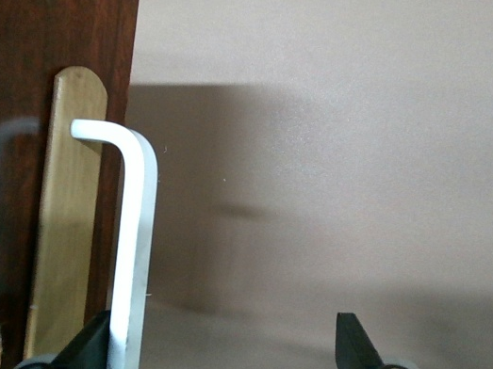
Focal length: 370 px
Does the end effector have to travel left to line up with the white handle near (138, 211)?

Yes

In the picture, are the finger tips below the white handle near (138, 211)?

Yes

